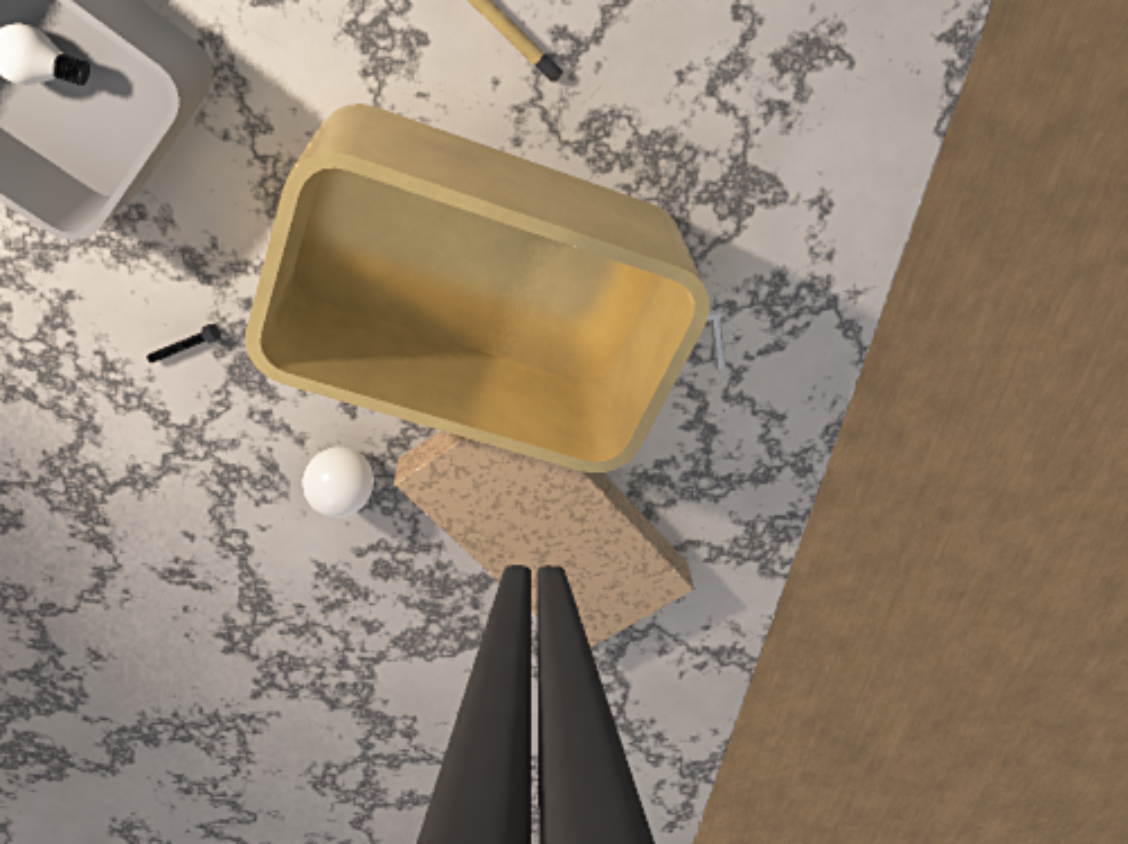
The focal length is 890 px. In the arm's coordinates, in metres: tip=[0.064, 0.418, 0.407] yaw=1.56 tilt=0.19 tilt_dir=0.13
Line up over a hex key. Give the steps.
Hex key: at (717, 338)
Going straight down, the gripper lands at: (513, 68)
Error right in the picture: about 0.111 m
Error up in the picture: about -0.148 m
Picture right, in the arm's axes = (cos(yaw), sin(yaw)) = (cos(1.56), sin(1.56)) = (0.011, 1.000)
Picture up, in the arm's axes = (-sin(yaw), cos(yaw)) = (-1.000, 0.011)
Move = error right * picture right + error up * picture up = 0.111 * (0.011, 1.000) + (-0.148) * (-1.000, 0.011) = (0.149, 0.109) m
Goal = tip + move = (0.064, 0.418) + (0.149, 0.109) = (0.213, 0.527) m
Length of the move = sqrt(0.149^2 + 0.109^2) = 0.185 m
Lined up already (within 0.02 m)? 0.185 >= 0.02, so no
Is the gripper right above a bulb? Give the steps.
Bulb: at (32, 57)
Going straight down, the gripper lands at: (513, 68)
Error right in the picture: about -0.213 m
Error up in the picture: about 0.013 m
Picture right, in the arm's axes = (cos(yaw), sin(yaw)) = (cos(1.56), sin(1.56)) = (0.011, 1.000)
Picture up, in the arm's axes = (-sin(yaw), cos(yaw)) = (-1.000, 0.011)
Move = error right * picture right + error up * picture up = -0.213 * (0.011, 1.000) + 0.013 * (-1.000, 0.011) = (-0.015, -0.213) m
Goal = tip + move = (0.064, 0.418) + (-0.015, -0.213) = (0.049, 0.205) m
Length of the move = sqrt((-0.015)^2 + (-0.213)^2) = 0.214 m
Lined up (within 0.02 m)? 0.214 >= 0.02, so no
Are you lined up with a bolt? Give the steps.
Bolt: at (188, 343)
Going straight down, the gripper lands at: (513, 68)
Error right in the picture: about -0.178 m
Error up in the picture: about -0.145 m
Picture right, in the arm's axes = (cos(yaw), sin(yaw)) = (cos(1.56), sin(1.56)) = (0.011, 1.000)
Picture up, in the arm's axes = (-sin(yaw), cos(yaw)) = (-1.000, 0.011)
Move = error right * picture right + error up * picture up = -0.178 * (0.011, 1.000) + (-0.145) * (-1.000, 0.011) = (0.143, -0.180) m
Goal = tip + move = (0.064, 0.418) + (0.143, -0.180) = (0.207, 0.238) m
Length of the move = sqrt(0.143^2 + (-0.180)^2) = 0.230 m
Lined up (within 0.02 m)? 0.230 >= 0.02, so no
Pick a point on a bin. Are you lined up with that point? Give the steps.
Bin: at (473, 293)
Going straight down, the gripper lands at: (513, 68)
Error right in the picture: about -0.023 m
Error up in the picture: about -0.119 m
Picture right, in the arm's axes = (cos(yaw), sin(yaw)) = (cos(1.56), sin(1.56)) = (0.011, 1.000)
Picture up, in the arm's axes = (-sin(yaw), cos(yaw)) = (-1.000, 0.011)
Move = error right * picture right + error up * picture up = -0.023 * (0.011, 1.000) + (-0.119) * (-1.000, 0.011) = (0.119, -0.024) m
Goal = tip + move = (0.064, 0.418) + (0.119, -0.024) = (0.183, 0.394) m
Length of the move = sqrt(0.119^2 + (-0.024)^2) = 0.121 m
Lined up (within 0.02 m)? 0.121 >= 0.02, so no
